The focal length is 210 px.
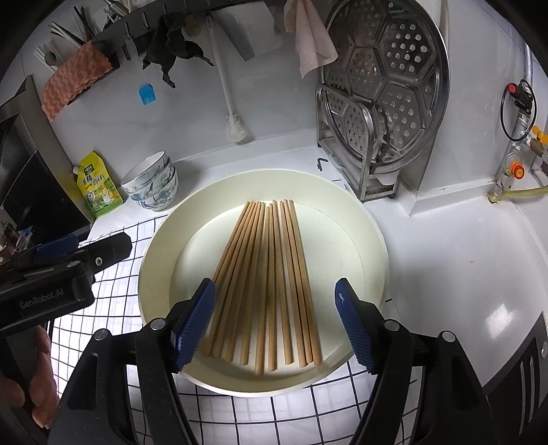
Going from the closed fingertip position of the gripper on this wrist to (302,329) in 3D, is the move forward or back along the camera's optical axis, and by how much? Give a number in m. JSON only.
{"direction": "forward", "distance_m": 0.079}

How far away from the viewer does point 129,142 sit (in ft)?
1.25

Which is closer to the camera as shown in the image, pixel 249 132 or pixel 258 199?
pixel 258 199

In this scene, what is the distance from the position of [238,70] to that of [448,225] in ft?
1.62

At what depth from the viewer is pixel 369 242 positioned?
0.23 metres

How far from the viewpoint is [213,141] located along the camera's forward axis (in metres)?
0.44

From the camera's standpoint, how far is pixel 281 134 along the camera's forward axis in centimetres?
45.1

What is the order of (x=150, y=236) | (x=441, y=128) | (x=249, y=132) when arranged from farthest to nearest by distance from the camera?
1. (x=249, y=132)
2. (x=150, y=236)
3. (x=441, y=128)

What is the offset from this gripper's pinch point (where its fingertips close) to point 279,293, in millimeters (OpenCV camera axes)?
(4, 33, 110)

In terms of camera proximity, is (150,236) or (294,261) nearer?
(294,261)

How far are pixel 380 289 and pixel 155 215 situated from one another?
0.44 m

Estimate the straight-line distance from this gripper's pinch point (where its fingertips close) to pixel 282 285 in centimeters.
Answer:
11.8

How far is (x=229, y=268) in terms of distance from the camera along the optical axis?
0.873 feet

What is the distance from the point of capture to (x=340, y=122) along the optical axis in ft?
1.10

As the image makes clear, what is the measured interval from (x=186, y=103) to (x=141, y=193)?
210 mm

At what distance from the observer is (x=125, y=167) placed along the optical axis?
16.68 inches

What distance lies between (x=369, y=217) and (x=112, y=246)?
0.24 metres

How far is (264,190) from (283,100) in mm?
232

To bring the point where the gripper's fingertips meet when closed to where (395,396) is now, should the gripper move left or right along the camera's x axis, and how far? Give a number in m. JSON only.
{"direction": "right", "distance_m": 0.036}

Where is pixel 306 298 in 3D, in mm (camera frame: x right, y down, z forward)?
(35, 74, 229)

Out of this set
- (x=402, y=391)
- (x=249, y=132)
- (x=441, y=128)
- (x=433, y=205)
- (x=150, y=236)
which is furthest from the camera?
(x=249, y=132)

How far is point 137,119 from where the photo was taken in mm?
345

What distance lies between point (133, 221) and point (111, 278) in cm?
15.0

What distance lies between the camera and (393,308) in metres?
0.23

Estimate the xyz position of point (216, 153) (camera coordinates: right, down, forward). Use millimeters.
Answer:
(-137, -188, 453)

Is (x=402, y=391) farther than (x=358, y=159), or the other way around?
(x=358, y=159)

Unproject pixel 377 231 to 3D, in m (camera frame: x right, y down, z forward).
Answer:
(0.111, -0.002, 0.209)
